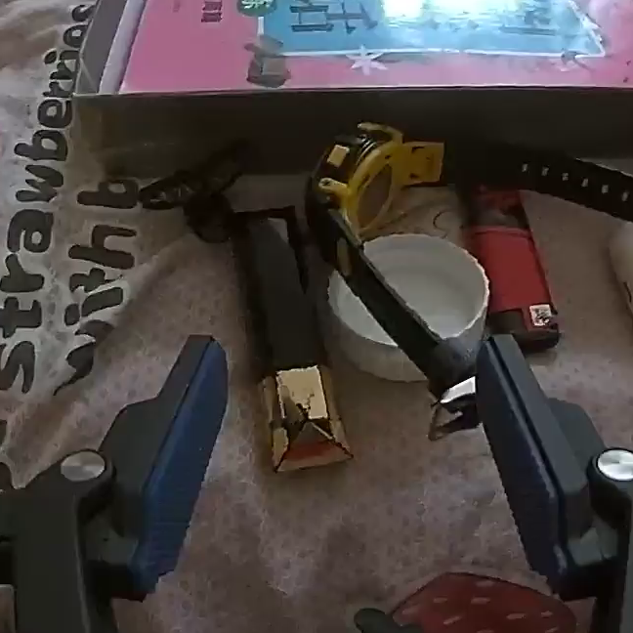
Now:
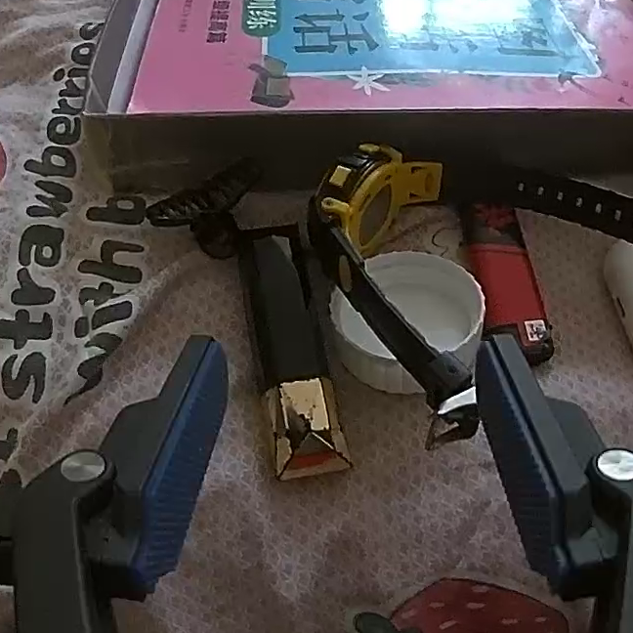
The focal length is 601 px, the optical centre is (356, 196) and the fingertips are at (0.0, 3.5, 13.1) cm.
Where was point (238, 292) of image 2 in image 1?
[233, 278]
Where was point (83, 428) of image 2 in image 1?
[73, 419]
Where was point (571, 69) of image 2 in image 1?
[575, 49]
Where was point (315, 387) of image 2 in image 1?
[312, 375]
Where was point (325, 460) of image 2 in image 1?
[324, 451]
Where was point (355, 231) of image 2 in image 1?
[353, 213]
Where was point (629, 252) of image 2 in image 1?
out of view
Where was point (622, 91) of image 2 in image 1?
[626, 70]
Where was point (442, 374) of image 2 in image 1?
[445, 361]
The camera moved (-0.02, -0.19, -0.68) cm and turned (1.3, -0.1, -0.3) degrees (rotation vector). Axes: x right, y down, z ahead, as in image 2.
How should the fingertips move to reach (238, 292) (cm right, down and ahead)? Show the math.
Match in image 1: (233, 278)
Lens distortion: small
Without the rotation = (233, 278) rotated by (-1.3, 0.1, 0.3) degrees = (233, 291)
Shift in x = 233 − 238 = -5 px, too small to triangulate
Estimated depth ≈ 20.1 cm
Right of the camera = (x − centre x) × depth / focal length = (238 − 356) × 20.1 / 601 = -3.9 cm
Down from the camera = (y − centre y) × depth / focal length = (292 − 196) × 20.1 / 601 = 3.2 cm
Offset = (right, down, depth) − fingertips = (-3.9, 3.2, 20.1) − (0.0, 3.5, 13.1) = (-3.9, -0.3, 7.0) cm
Would the fingertips close on that exact spot? no
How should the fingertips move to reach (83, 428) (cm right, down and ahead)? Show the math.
Match in image 1: (73, 419)
Lens distortion: too large to triangulate
Estimated depth ≈ 15.8 cm
Right of the camera ≈ -8.2 cm
Down from the camera ≈ 7.0 cm
Offset = (right, down, depth) − fingertips = (-8.2, 7.0, 15.8) − (0.0, 3.5, 13.1) = (-8.2, 3.5, 2.7) cm
Would the fingertips close on that exact spot? no
